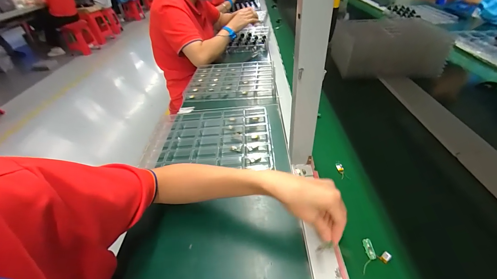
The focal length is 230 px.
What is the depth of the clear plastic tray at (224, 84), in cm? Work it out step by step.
Endpoints: (185, 89), (275, 86)
True size ≈ 31.7 cm
Apparent size = √((275 - 185)² + (89 - 86)²) = 90 px
Distance from the camera = focal length × true size / apparent size = 230 × 31.7 / 90 = 81.0 cm
